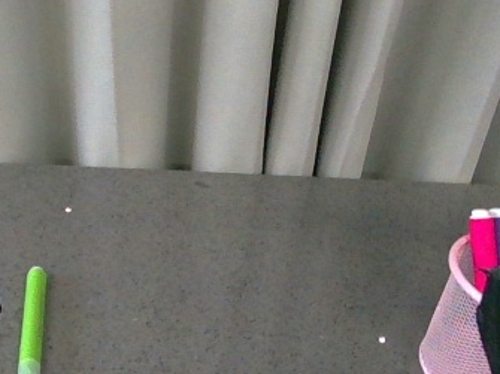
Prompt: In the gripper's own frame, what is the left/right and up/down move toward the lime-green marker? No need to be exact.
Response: left 0.12 m, down 0.26 m

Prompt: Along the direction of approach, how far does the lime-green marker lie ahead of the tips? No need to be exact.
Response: approximately 0.24 m

